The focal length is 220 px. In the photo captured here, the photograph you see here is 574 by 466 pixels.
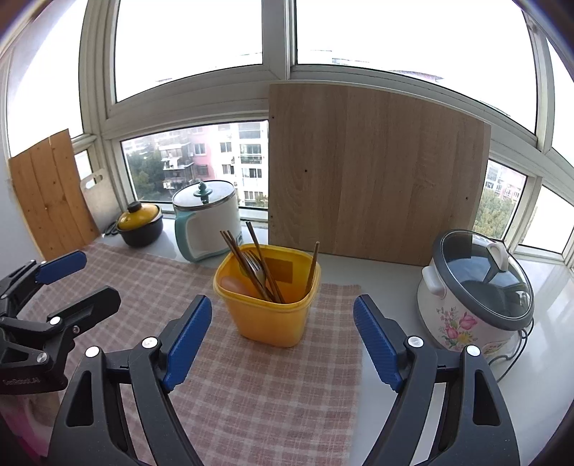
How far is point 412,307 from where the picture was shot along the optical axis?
399mm

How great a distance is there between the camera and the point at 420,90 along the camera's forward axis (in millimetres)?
376

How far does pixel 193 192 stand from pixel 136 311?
329 millimetres

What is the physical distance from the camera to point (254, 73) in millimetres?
412

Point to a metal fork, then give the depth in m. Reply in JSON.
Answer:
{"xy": [254, 265], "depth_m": 0.345}

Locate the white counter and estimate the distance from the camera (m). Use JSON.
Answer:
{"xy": [387, 272], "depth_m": 0.493}

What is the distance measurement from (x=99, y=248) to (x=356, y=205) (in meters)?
0.815

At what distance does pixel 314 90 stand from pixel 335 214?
288 mm

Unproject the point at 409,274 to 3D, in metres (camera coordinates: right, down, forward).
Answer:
(0.315, 0.089, 0.482)

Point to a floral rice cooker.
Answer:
(477,290)

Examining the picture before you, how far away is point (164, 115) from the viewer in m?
0.505

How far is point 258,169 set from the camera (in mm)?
632

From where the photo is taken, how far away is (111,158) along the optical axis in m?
0.631

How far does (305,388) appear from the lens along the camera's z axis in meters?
0.286

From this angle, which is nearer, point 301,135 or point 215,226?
point 301,135

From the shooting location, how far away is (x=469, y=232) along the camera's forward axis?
367 mm

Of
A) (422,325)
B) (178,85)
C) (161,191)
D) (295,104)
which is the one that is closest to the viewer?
(422,325)

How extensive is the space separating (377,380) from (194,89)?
2.496 feet

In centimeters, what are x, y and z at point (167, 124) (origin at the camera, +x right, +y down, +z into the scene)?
(-35.0, -34.6, 53.8)

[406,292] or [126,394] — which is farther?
[406,292]
